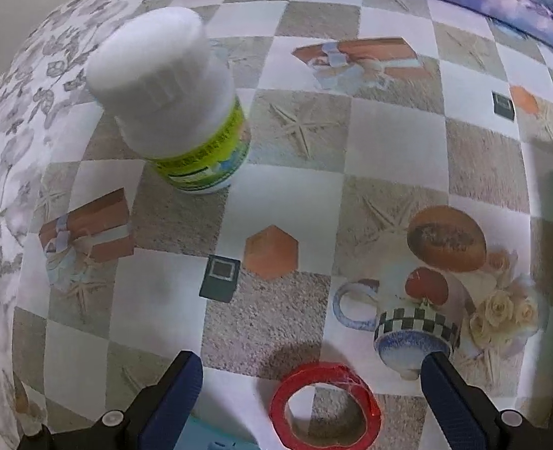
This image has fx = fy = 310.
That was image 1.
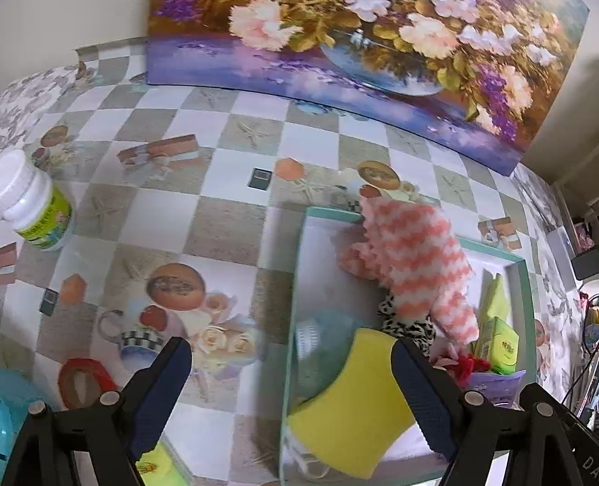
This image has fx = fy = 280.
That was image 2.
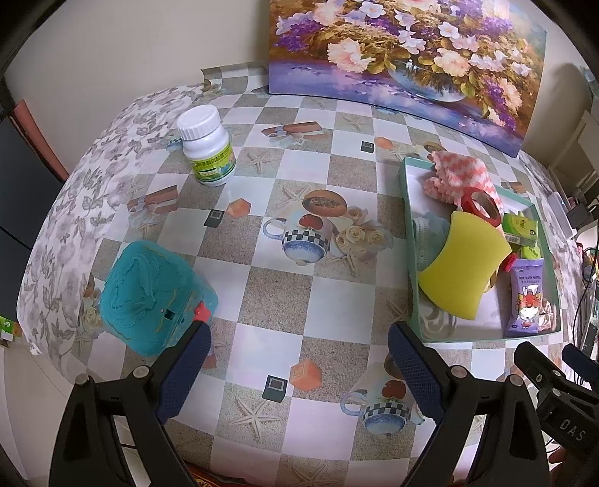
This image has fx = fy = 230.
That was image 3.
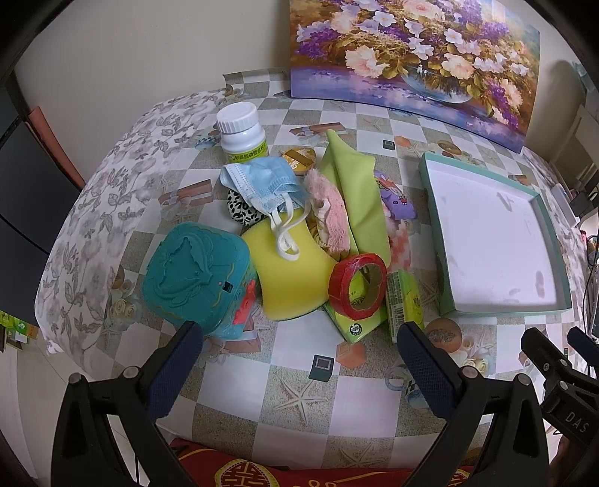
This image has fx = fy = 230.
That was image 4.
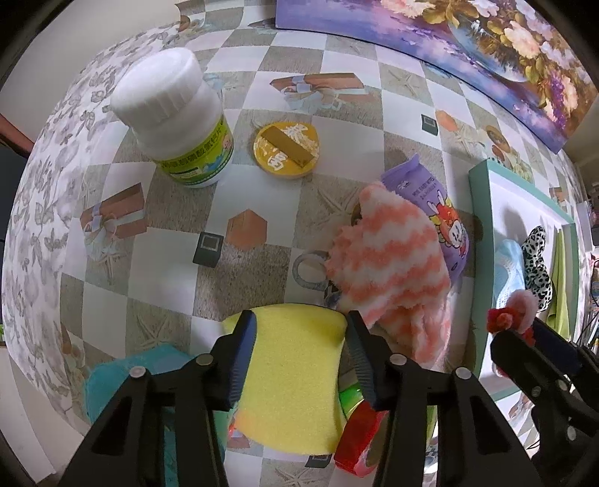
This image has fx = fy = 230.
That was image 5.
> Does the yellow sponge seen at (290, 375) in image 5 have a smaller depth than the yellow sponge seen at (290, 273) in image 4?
yep
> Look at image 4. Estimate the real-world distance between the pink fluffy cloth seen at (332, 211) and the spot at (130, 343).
10.9 inches
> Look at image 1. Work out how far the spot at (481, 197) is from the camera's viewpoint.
6.5 inches
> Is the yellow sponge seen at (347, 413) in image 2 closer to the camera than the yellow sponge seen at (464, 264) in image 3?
yep
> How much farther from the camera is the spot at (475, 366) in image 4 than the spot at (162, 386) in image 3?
4.8 inches
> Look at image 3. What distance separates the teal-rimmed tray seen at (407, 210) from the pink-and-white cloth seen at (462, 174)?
3.9 inches
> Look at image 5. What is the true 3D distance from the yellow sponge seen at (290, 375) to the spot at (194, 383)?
2.3 inches
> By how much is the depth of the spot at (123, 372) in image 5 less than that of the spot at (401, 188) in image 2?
8.9 inches
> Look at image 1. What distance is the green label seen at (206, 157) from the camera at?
5.6 inches
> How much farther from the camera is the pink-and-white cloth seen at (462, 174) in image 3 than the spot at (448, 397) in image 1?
6.3 inches
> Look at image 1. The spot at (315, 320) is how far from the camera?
6.2 inches
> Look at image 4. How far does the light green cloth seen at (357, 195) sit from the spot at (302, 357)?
6.4 inches
